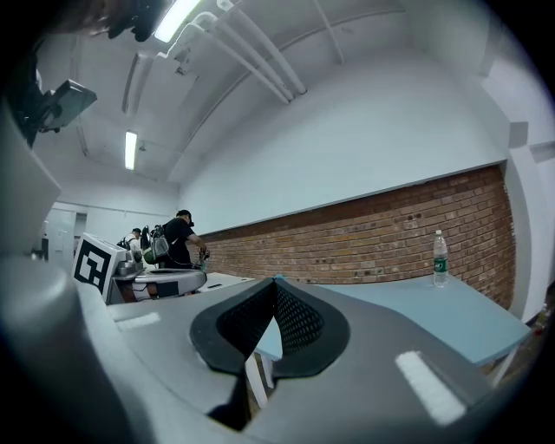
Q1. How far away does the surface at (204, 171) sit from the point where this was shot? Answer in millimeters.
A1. roughly 2255mm

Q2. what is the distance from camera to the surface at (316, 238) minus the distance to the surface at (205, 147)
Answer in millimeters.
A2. roughly -1124mm

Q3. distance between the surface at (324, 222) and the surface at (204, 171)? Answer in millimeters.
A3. roughly 2374mm

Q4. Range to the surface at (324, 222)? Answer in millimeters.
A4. roughly 1041mm

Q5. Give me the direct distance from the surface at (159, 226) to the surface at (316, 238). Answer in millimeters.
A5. roughly 1619mm

